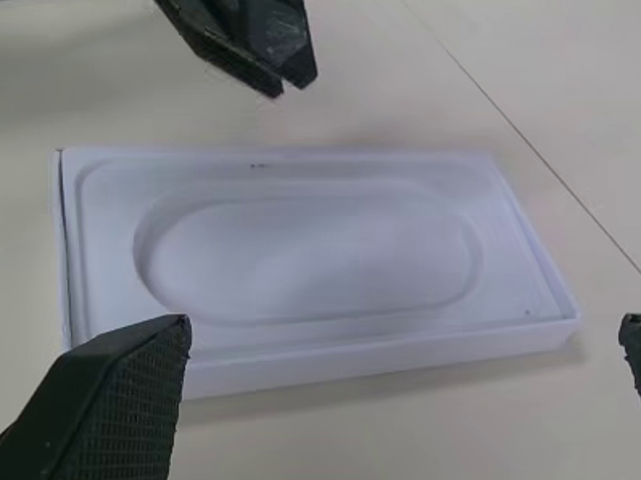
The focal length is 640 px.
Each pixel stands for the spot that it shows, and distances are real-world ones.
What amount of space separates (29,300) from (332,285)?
0.099 meters

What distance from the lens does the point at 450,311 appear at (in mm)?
228

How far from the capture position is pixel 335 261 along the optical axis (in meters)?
0.234

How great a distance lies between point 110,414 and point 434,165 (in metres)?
0.228

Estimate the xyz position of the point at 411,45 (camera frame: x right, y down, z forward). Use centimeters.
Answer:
(5.2, -11.0, 37.0)

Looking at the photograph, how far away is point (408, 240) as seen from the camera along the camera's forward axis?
24.8 centimetres

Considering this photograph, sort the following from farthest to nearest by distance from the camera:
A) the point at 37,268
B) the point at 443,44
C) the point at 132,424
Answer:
the point at 443,44, the point at 37,268, the point at 132,424

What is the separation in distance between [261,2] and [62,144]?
12.0 centimetres

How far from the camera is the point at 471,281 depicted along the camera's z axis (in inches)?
9.44

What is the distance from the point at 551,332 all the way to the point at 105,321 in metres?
0.155

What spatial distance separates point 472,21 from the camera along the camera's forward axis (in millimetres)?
407

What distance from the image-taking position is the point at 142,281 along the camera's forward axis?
20.9cm

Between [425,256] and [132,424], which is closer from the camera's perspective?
[132,424]

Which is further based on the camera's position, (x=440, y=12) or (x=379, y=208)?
(x=440, y=12)

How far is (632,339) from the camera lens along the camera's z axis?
0.096 meters

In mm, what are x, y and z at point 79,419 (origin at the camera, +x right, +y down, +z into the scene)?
(-25, 19, 66)

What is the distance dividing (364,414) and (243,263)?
0.067 m

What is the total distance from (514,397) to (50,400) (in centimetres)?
17.8

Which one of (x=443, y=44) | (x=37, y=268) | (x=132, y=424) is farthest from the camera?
(x=443, y=44)

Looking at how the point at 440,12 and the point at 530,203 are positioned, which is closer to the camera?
the point at 530,203

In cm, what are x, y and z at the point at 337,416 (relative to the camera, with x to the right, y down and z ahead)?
(0.5, 5.5, 19.6)

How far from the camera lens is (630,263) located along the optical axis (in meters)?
0.277

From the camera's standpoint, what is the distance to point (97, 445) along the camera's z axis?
6.7 centimetres
